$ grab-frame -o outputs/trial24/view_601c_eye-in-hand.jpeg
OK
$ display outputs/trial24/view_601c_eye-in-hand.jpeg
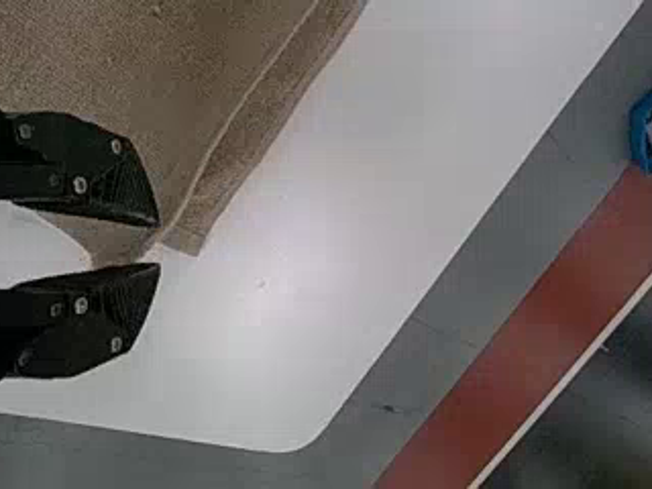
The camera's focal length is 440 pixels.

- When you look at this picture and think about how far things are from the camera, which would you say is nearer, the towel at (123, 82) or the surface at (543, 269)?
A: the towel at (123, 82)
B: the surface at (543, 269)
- A: the towel at (123, 82)
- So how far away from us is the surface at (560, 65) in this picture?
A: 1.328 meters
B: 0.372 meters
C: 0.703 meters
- B: 0.372 meters
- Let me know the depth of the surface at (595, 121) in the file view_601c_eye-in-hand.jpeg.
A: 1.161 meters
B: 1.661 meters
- B: 1.661 meters
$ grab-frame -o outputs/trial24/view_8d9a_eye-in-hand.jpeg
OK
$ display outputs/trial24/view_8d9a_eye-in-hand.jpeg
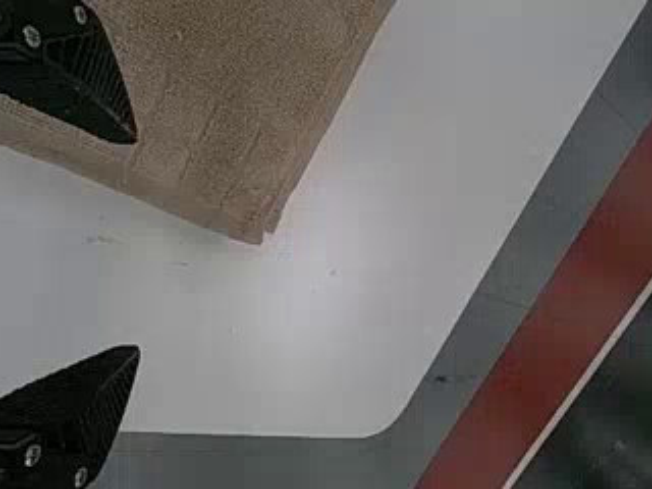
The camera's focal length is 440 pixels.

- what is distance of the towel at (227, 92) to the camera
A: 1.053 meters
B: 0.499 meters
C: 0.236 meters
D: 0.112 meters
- C: 0.236 meters
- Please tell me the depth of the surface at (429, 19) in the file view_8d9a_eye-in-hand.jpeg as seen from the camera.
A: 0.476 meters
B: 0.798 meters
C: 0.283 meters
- C: 0.283 meters
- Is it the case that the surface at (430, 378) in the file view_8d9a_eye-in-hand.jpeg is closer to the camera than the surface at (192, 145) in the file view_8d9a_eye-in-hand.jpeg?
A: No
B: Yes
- A: No
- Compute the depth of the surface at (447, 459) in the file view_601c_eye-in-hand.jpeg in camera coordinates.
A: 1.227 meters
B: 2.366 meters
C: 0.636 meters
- B: 2.366 meters
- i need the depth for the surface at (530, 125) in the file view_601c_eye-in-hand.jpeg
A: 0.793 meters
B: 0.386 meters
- B: 0.386 meters
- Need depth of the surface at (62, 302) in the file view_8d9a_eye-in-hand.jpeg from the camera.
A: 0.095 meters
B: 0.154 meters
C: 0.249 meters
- C: 0.249 meters
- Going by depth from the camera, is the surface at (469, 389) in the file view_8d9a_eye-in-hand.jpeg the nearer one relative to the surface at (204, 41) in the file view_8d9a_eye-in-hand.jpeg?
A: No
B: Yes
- A: No
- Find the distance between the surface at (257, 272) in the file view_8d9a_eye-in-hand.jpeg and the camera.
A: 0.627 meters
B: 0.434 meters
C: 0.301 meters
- C: 0.301 meters
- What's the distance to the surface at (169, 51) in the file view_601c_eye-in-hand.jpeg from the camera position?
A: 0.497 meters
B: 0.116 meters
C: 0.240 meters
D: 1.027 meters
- C: 0.240 meters
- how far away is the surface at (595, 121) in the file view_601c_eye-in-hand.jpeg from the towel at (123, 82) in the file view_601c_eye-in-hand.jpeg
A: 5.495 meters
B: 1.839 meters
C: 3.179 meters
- B: 1.839 meters
